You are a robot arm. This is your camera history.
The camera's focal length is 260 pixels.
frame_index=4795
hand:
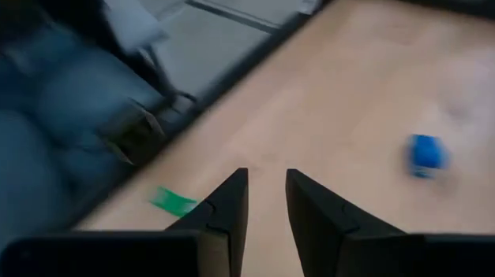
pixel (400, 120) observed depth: 27 centimeters
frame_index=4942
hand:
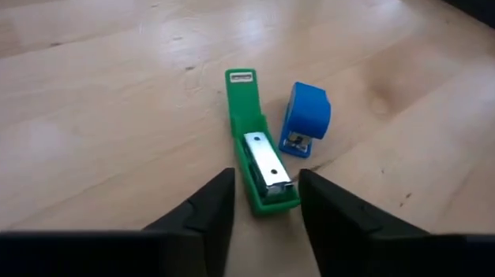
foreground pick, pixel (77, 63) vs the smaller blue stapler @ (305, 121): the smaller blue stapler @ (305, 121)
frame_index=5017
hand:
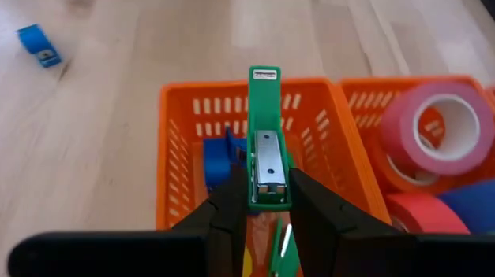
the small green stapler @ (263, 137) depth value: 11 centimeters
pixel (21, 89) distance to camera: 21 centimeters
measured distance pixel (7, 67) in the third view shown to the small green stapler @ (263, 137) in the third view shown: 24 centimeters
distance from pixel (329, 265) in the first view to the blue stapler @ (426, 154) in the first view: 20 centimeters
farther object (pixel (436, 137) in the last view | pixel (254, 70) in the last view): pixel (436, 137) in the last view
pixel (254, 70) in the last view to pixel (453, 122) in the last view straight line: 14 centimeters
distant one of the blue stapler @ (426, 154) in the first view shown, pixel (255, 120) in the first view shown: pixel (255, 120) in the first view shown
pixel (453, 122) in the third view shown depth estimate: 17 centimeters
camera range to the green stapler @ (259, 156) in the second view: 11 centimeters
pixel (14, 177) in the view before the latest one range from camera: 10 centimeters
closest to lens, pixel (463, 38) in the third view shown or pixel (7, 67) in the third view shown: pixel (7, 67) in the third view shown
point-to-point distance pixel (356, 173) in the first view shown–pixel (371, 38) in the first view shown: 22 centimeters
